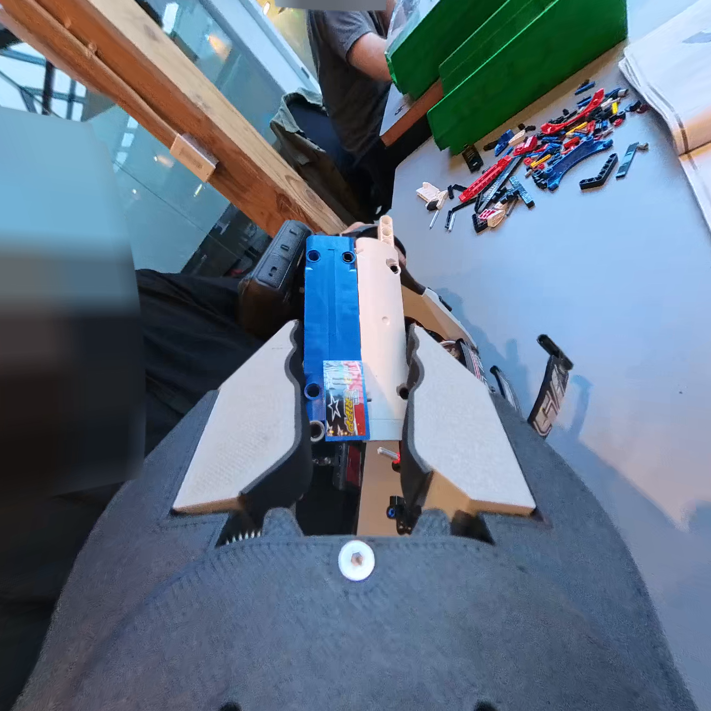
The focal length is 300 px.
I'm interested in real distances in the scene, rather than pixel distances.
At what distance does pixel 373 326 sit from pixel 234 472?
84 mm

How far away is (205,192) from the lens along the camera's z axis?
241.5 centimetres

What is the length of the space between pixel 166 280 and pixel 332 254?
1.508 ft

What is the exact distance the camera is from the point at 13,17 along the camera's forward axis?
0.71 m

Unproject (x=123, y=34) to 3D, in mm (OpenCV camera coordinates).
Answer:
(-570, -788, 733)

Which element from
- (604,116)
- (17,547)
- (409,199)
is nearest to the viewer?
(17,547)

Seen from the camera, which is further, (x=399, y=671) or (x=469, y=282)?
(x=469, y=282)

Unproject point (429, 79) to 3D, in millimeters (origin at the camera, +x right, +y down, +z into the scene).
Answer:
(172, -637, 689)

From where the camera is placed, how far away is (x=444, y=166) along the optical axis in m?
0.62

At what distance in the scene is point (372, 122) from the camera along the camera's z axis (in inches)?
50.31

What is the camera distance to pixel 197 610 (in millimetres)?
44

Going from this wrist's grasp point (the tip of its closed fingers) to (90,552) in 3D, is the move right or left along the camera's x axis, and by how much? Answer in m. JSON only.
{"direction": "left", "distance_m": 0.047}

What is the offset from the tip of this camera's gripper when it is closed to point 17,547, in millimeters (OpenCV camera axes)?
(-297, 183, 110)

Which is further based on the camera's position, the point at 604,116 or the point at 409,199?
the point at 409,199

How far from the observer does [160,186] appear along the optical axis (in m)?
2.22

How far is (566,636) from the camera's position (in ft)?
0.14

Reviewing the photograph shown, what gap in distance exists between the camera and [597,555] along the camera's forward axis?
2.14 inches

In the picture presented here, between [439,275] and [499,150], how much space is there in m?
0.26

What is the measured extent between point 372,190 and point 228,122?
81.9 centimetres

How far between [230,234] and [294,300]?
9.348 feet

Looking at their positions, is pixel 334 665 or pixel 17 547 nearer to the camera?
pixel 334 665

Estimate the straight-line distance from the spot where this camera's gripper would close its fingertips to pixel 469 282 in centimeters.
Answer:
30.5

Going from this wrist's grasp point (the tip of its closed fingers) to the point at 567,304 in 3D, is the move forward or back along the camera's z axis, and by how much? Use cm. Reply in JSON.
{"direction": "forward", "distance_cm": 14.1}

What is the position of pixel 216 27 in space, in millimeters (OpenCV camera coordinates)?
(-1563, -3695, 3361)

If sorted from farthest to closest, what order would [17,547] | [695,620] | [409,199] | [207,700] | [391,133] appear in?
[391,133]
[409,199]
[17,547]
[695,620]
[207,700]

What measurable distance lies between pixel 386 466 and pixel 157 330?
36.7cm

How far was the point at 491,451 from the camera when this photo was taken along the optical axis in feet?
0.24
